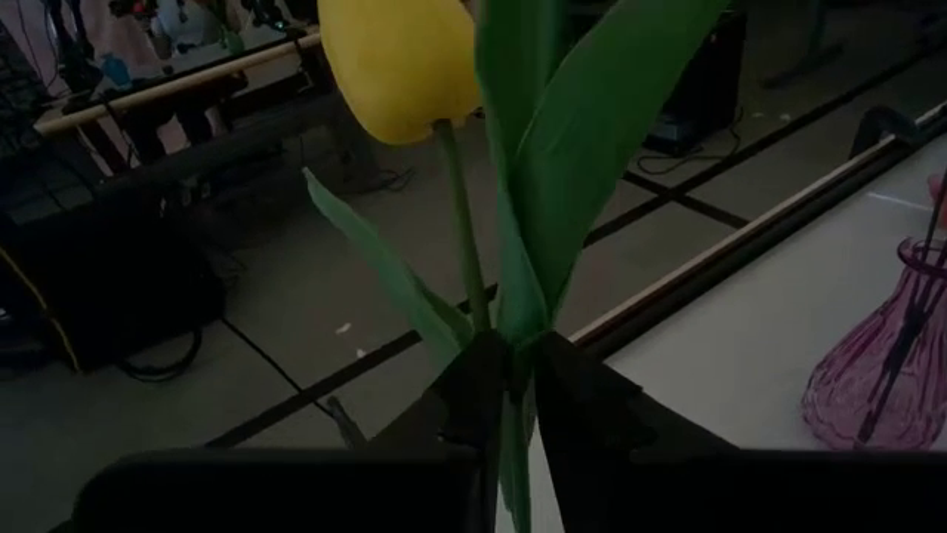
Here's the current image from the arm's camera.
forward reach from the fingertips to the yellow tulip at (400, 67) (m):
0.023
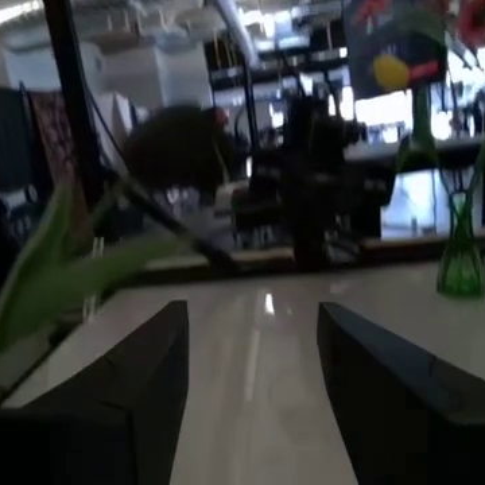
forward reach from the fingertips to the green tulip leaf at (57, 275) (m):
0.056
